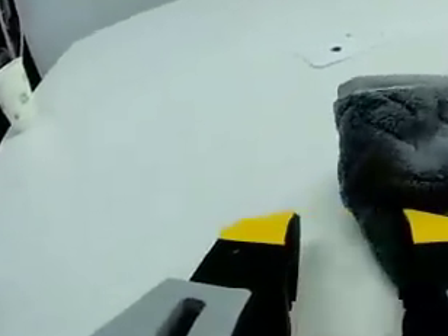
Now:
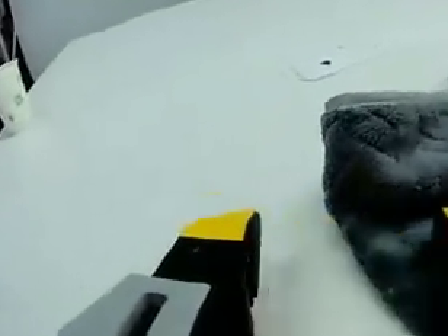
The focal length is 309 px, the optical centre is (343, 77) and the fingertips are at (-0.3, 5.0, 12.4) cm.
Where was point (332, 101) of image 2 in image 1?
[345, 85]
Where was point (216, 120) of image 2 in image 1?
[224, 111]
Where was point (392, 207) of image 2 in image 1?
[412, 198]
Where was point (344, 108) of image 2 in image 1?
[358, 93]
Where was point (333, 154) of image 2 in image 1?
[348, 143]
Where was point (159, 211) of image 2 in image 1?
[168, 207]
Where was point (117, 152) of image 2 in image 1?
[124, 147]
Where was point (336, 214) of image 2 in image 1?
[353, 206]
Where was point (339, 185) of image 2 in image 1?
[355, 176]
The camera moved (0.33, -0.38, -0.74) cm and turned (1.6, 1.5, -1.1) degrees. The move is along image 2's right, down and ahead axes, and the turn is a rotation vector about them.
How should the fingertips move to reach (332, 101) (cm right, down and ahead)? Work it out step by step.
Same point in image 1: (345, 85)
Lens distortion: small
Corrected for the turn = (345, 85) rotated by (-1.6, -1.5, 1.1) degrees = (337, 94)
Parallax in y = 94 − 101 = -7 px, too small to triangulate
Depth by eye ≈ 15.0 cm
Right of the camera = (x − centre x) × depth ÷ focal length = (332 − 343) × 15.0 ÷ 309 = -0.5 cm
Down from the camera = (y − centre y) × depth ÷ focal length = (101 − 77) × 15.0 ÷ 309 = 1.2 cm
Offset = (right, down, depth) − fingertips = (-0.5, 1.2, 15.0) − (-0.3, 5.0, 12.4) = (-0.2, -3.8, 2.6) cm
Would the fingertips close on that exact spot? no
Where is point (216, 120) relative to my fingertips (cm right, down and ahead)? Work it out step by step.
Same point in image 1: (224, 111)
Lens distortion: too large to triangulate
Depth by eye ≈ 24.2 cm
Right of the camera ≈ -10.7 cm
Down from the camera ≈ 3.6 cm
Offset = (right, down, depth) − fingertips = (-10.7, 3.6, 24.2) − (-0.3, 5.0, 12.4) = (-10.4, -1.4, 11.8) cm
Would the fingertips close on that exact spot? no
